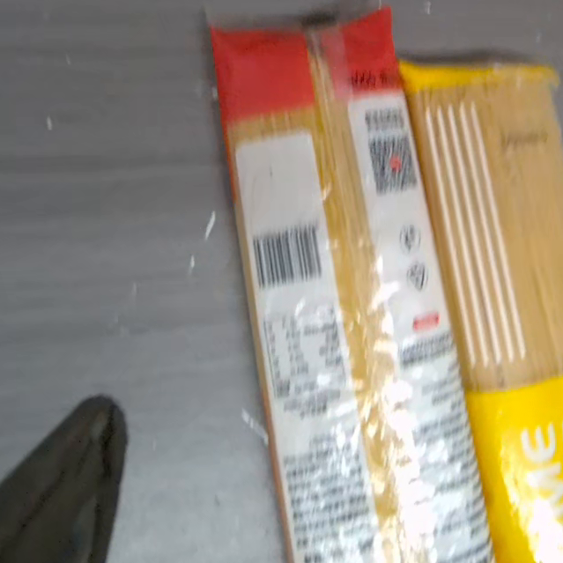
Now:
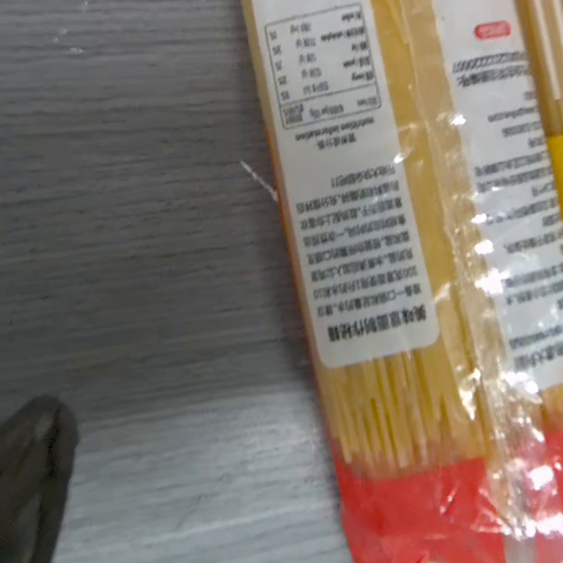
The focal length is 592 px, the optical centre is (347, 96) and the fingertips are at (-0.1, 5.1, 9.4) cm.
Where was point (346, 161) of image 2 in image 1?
[319, 426]
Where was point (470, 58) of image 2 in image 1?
[409, 344]
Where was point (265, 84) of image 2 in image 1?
[263, 362]
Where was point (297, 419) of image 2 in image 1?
out of view
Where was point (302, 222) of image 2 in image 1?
[287, 473]
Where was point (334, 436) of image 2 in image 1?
out of view
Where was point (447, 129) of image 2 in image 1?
[392, 400]
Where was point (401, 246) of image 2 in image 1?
[358, 492]
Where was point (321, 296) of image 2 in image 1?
[299, 531]
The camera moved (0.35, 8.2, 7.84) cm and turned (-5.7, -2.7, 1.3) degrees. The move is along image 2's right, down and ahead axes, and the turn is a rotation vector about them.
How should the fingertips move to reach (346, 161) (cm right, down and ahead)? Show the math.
Same point in image 1: (319, 426)
Lens distortion: small, but non-square pixels can throw off triangulation
Estimated depth ≈ 16.9 cm
Right of the camera ≈ 0.0 cm
Down from the camera ≈ 1.7 cm
Offset = (right, down, depth) - fingertips = (0.0, 1.7, 16.9) - (-0.1, 5.1, 9.4) = (0.1, -3.4, 7.5) cm
Is that point where the fingertips would close? no
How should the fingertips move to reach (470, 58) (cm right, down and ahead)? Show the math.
Same point in image 1: (409, 344)
Lens distortion: small, but non-square pixels can throw off triangulation
Estimated depth ≈ 17.6 cm
Right of the camera = (x - centre x) * depth / focal length = (470 - 347) * 17.6 / 592 = 3.7 cm
Down from the camera = (y - centre y) * depth / focal length = (58 - 96) * 17.6 / 592 = -1.1 cm
Offset = (right, down, depth) - fingertips = (3.7, -1.1, 17.6) - (-0.1, 5.1, 9.4) = (3.8, -6.2, 8.2) cm
Is that point where the fingertips would close? no
